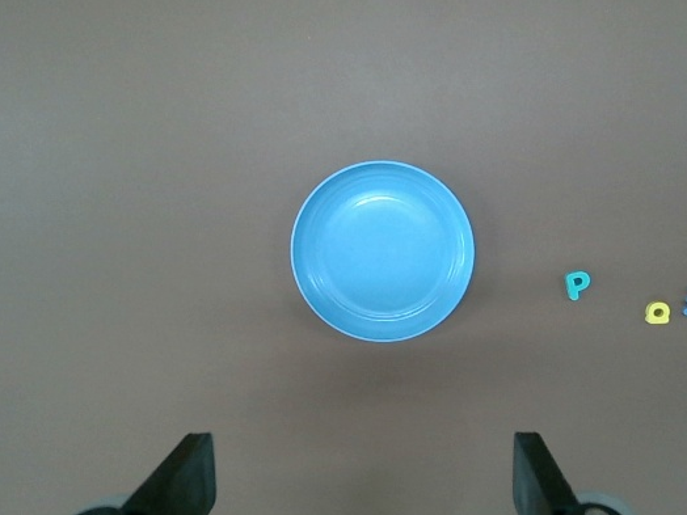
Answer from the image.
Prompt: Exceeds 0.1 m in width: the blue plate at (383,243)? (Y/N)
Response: Y

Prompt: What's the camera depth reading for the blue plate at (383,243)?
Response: About 0.563 m

